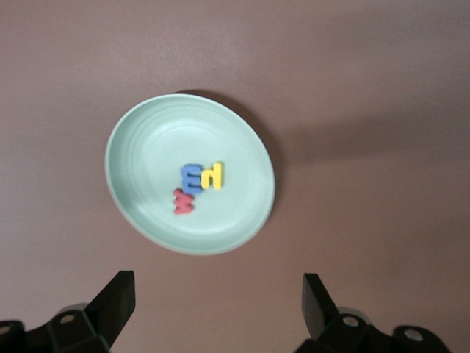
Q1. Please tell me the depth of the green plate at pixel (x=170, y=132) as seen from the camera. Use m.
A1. 0.327 m

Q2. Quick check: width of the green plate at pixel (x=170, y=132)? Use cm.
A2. 19.8 cm

